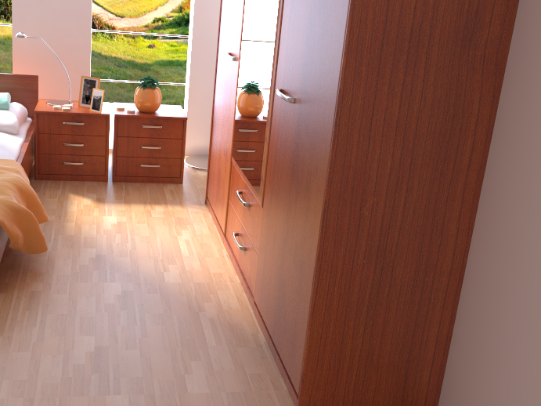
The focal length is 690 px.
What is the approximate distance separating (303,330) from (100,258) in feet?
4.34

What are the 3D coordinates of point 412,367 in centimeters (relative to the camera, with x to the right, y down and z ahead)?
(44, 51, 221)

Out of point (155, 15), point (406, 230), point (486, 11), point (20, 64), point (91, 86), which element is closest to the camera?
point (486, 11)

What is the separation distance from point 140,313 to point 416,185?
48.7 inches

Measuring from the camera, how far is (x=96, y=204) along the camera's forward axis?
3815 mm

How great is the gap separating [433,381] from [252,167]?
3.60 feet

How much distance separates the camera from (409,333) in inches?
85.4

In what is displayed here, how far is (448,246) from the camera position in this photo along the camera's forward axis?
210cm

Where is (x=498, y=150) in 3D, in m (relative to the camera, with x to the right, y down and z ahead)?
(0.63, -0.15, 1.98)

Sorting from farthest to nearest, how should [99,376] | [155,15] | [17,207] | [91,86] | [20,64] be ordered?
[155,15] → [20,64] → [91,86] → [17,207] → [99,376]

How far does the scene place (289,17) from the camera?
7.79ft

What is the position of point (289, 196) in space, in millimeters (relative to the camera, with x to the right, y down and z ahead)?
(62, -23, 2331)

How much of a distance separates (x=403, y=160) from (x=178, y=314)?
1.18 m

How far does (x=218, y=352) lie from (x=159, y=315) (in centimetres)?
33

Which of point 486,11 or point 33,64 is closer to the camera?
point 486,11

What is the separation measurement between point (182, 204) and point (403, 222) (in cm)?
211

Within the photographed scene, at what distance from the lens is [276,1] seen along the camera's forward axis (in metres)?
2.52

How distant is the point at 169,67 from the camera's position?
6641mm

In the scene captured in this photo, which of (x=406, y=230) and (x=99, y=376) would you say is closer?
(x=406, y=230)

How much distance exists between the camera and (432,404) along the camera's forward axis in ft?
7.48

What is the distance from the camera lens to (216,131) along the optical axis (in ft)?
12.2

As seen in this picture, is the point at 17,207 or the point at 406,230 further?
the point at 17,207

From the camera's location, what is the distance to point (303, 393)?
7.06 ft
